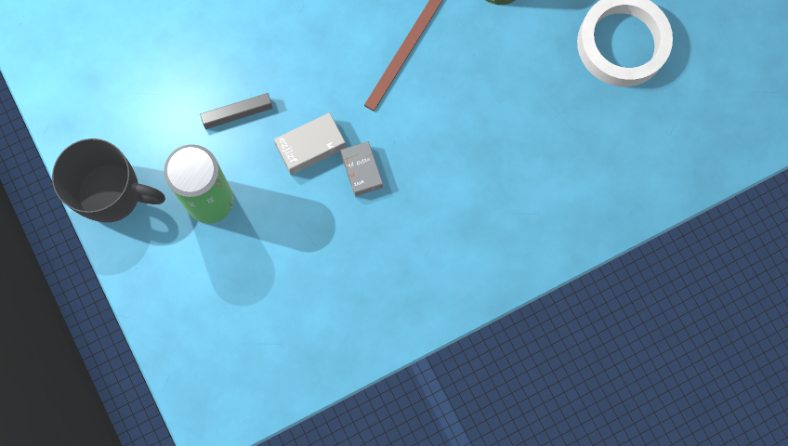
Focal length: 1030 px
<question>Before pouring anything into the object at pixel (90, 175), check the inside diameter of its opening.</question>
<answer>76 mm.</answer>
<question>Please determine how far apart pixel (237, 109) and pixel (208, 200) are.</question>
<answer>147 mm.</answer>
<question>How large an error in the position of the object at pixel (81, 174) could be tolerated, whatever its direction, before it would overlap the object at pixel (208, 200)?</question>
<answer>15 mm.</answer>
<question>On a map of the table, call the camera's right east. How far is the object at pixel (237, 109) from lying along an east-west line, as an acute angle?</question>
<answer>19 deg.</answer>
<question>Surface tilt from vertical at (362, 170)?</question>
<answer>90 deg.</answer>
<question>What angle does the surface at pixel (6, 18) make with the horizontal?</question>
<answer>0 deg.</answer>
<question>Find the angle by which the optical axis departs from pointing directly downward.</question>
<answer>12 deg.</answer>
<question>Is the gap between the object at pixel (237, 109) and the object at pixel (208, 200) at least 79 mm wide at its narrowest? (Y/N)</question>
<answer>N.</answer>
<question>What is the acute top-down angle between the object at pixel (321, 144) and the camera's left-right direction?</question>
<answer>27 deg.</answer>
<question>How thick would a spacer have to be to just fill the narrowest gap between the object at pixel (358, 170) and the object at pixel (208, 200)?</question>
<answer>127 mm.</answer>
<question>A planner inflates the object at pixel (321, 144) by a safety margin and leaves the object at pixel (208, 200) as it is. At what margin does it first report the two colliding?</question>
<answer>65 mm.</answer>
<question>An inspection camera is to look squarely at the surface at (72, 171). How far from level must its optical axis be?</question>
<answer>5 deg.</answer>
